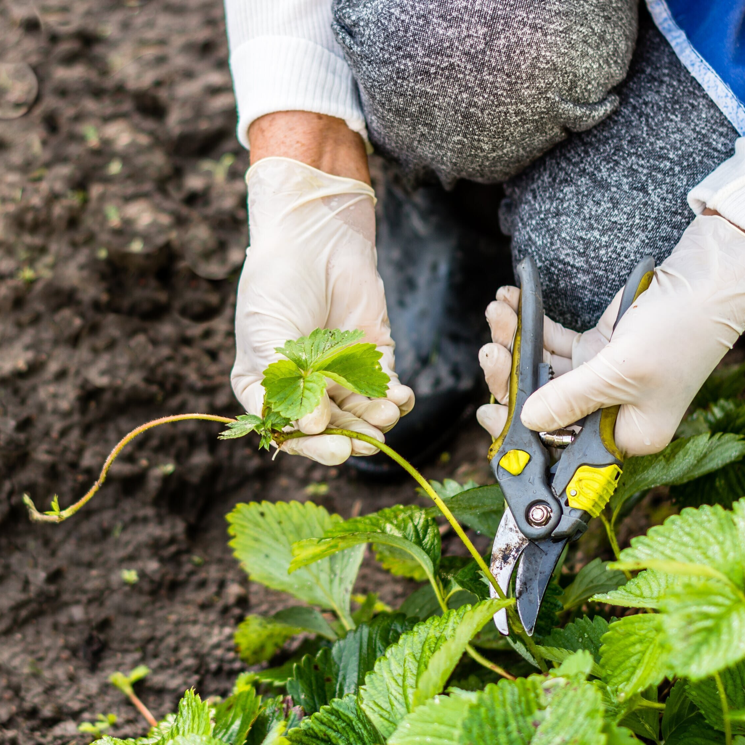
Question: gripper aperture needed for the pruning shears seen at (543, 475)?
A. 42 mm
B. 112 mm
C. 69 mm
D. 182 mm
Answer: C

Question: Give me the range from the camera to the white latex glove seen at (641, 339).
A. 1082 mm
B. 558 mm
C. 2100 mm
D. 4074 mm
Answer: B

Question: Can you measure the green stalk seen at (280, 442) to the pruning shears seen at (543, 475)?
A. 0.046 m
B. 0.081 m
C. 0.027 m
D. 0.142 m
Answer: D

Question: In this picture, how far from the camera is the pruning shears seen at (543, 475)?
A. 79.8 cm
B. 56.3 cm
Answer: B

